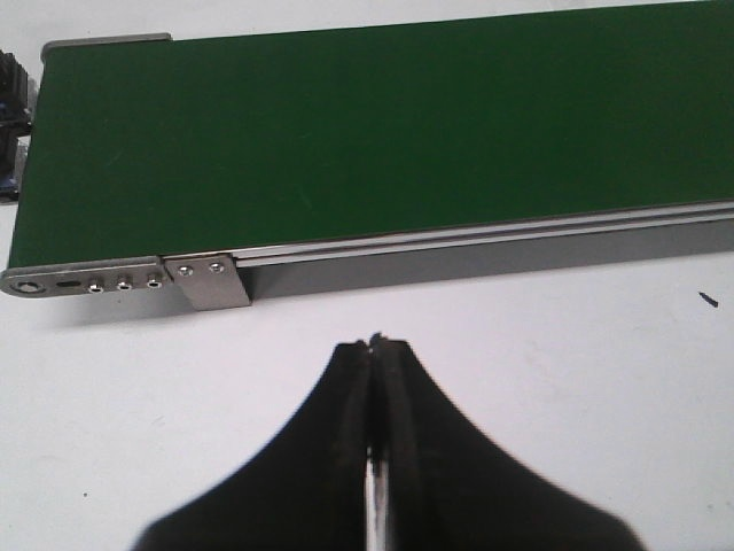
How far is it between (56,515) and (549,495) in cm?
31.9

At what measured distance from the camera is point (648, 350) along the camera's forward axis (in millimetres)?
348

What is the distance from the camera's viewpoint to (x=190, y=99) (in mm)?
337

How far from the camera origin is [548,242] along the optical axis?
0.380 m

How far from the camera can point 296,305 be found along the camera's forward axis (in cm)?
35.4

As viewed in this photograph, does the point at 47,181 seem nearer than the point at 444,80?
Yes

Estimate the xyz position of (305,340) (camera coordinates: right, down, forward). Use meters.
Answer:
(-0.038, 0.054, 0.345)

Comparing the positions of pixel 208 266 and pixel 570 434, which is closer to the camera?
pixel 208 266

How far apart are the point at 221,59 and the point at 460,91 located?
14.8 centimetres

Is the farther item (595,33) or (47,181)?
(595,33)

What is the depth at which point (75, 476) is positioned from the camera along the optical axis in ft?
1.006

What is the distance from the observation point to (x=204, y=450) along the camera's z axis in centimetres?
31.5

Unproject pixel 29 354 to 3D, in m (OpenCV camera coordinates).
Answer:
(-0.199, 0.060, 0.336)

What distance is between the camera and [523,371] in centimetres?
34.0

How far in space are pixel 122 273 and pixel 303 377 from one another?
116 mm

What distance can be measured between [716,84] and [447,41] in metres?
0.166

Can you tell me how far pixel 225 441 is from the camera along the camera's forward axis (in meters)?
0.317

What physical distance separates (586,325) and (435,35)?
20.7 centimetres

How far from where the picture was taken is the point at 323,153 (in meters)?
0.321

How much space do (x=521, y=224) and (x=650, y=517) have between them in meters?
0.171

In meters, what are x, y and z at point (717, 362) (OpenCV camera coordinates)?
(0.211, 0.066, 0.345)
